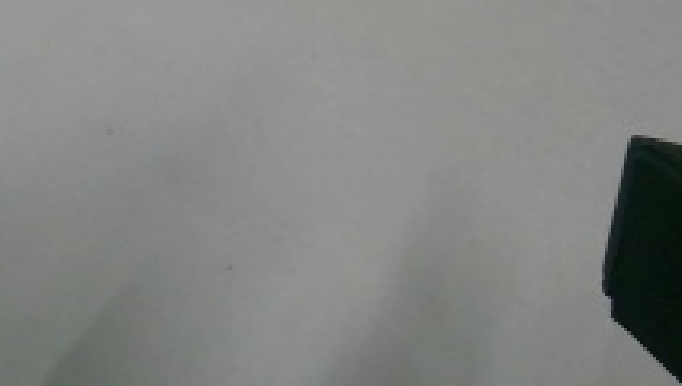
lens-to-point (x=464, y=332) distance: 14 cm.
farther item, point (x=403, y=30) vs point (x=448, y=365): Point (x=403, y=30).
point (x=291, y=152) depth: 15 cm.
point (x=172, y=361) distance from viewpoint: 12 cm.
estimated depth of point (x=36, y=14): 16 cm.
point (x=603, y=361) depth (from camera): 15 cm.
